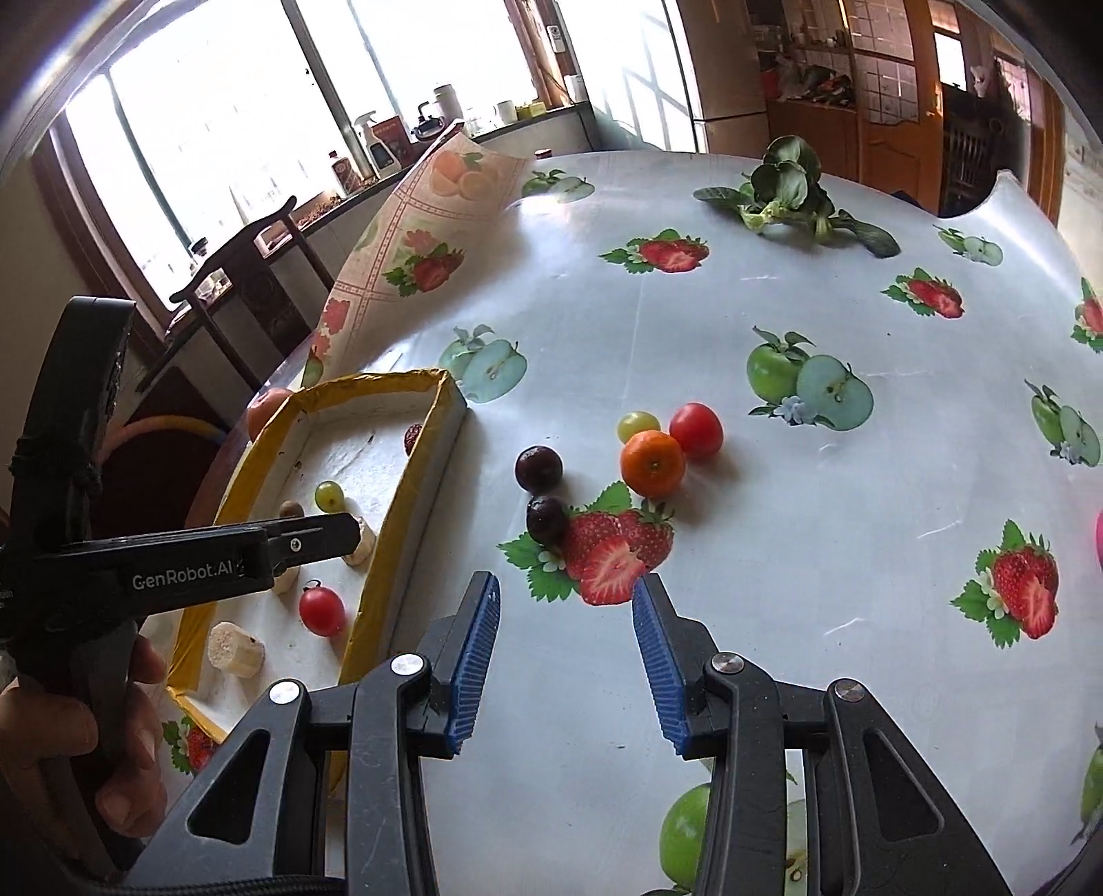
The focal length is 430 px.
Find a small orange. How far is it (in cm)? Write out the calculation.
Pixel: (653, 462)
Edge pixels: (653, 430), (653, 498)
Apparent size = 498 - 430 = 68 px
True size ≈ 3.6 cm
Distance from the camera = focal length * true size / apparent size = 430 * 3.6 / 68 = 22.8 cm
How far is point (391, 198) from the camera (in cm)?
36.9
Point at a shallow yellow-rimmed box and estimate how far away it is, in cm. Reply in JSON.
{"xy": [342, 431], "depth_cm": 35.0}
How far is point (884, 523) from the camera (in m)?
0.180
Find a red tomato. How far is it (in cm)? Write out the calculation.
Pixel: (698, 431)
Edge pixels: (680, 408), (715, 453)
Apparent size = sqrt((715 - 680)^2 + (453 - 408)^2) = 57 px
True size ≈ 3.3 cm
Distance from the camera = focal length * true size / apparent size = 430 * 3.3 / 57 = 24.9 cm
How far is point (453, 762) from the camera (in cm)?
17.0
